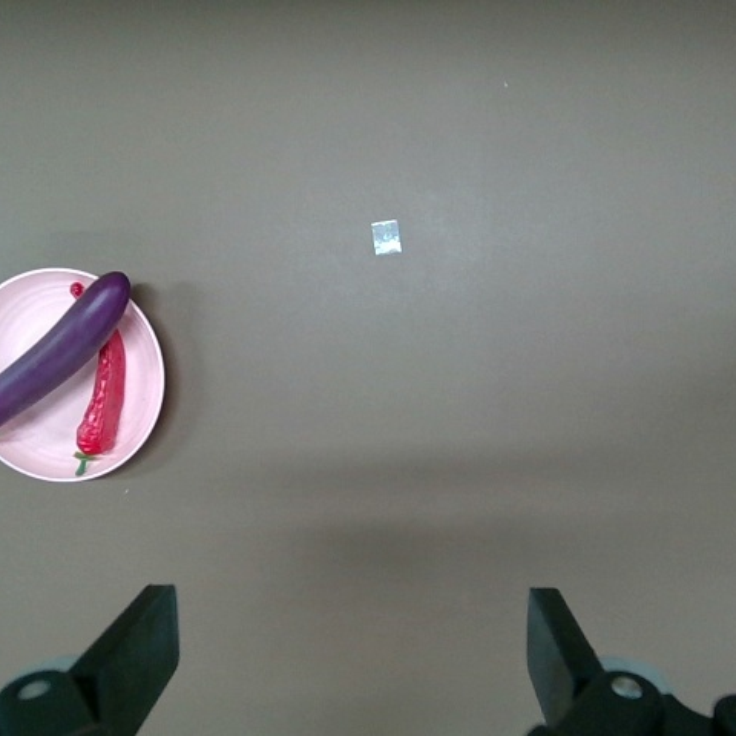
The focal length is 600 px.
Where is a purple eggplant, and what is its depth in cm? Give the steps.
Position in the image: (86, 325)
Opposite edges: (17, 360), (47, 393)
Span in pixels = sqrt((47 - 17)**2 + (393 - 360)**2) = 45 px
Actual span ~ 3.7 cm
Depth = focal length * actual span / span in pixels = 600 * 3.7 / 45 = 49.3 cm
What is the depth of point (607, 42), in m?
0.523
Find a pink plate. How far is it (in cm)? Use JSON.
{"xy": [14, 315], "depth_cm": 56.0}
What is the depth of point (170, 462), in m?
0.572
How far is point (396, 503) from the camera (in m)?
0.563
